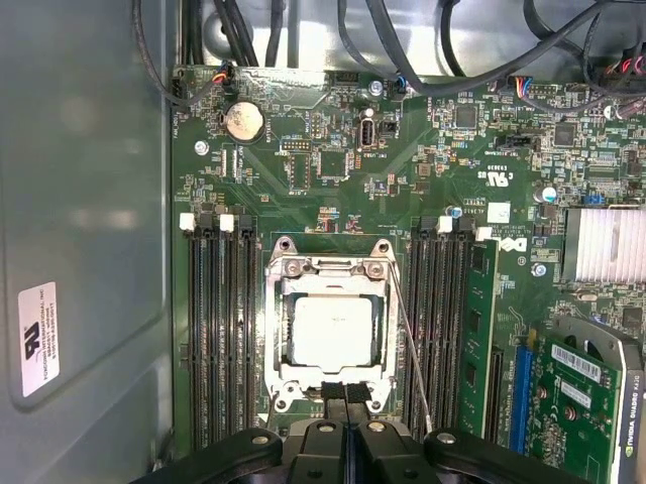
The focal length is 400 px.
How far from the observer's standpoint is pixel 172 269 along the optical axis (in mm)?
226

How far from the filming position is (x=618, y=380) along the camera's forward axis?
6.62 inches

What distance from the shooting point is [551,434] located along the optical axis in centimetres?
21.0

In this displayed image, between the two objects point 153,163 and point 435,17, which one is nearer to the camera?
point 153,163

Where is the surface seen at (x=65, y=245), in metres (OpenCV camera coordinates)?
(-0.084, 0.000, 0.129)

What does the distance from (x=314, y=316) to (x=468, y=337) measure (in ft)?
0.292

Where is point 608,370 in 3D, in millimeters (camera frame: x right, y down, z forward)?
(125, 54, 173)

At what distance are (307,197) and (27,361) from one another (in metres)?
0.150

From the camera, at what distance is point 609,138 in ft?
0.758

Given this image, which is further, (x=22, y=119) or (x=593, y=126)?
(x=593, y=126)

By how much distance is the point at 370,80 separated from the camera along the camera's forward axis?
222mm

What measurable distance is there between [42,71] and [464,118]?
7.79 inches

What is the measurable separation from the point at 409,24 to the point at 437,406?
228mm

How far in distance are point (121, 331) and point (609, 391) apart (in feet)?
0.702

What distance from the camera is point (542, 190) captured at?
23.1cm

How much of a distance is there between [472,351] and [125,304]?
18.0 centimetres

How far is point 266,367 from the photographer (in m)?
0.233

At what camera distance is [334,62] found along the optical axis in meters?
0.233

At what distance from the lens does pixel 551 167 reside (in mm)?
231

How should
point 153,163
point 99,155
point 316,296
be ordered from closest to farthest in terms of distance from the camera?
point 99,155, point 153,163, point 316,296

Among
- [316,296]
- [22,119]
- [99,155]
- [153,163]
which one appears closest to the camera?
[22,119]

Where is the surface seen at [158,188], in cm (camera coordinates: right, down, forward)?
(-8.7, -3.1, 21.1)

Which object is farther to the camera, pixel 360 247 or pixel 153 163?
pixel 360 247
